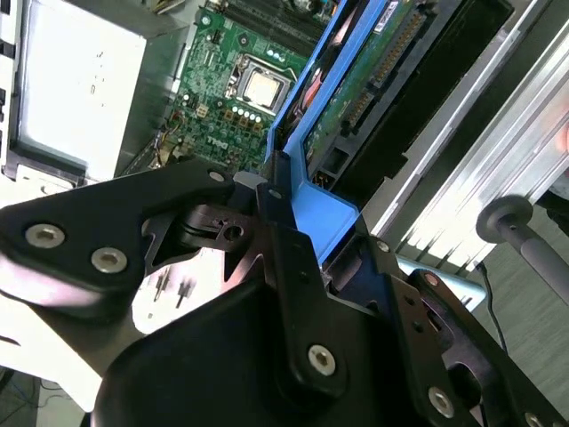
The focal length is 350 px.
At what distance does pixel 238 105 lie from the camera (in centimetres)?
41.1

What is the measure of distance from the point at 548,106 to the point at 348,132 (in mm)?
448

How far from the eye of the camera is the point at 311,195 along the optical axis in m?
0.13

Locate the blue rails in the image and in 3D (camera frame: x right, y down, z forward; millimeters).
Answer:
[324, 209], at (15, -1, 130)

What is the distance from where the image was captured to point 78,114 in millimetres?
274

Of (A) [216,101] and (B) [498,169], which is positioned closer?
(A) [216,101]

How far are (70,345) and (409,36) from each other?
0.13 meters

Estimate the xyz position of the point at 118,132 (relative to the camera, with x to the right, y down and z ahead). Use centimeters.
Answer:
(-13.3, -6.4, 28.2)

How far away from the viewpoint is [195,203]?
0.10 meters

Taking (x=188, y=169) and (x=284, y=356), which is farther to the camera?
(x=188, y=169)

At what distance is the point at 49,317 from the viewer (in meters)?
0.06

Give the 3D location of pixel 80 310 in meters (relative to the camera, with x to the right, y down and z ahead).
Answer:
(-0.038, 0.018, 0.065)

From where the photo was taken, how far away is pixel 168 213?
95 mm

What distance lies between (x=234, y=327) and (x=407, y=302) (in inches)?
1.98

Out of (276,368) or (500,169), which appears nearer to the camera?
(276,368)

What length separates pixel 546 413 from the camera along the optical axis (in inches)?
3.23

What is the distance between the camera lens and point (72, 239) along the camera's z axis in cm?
6.8
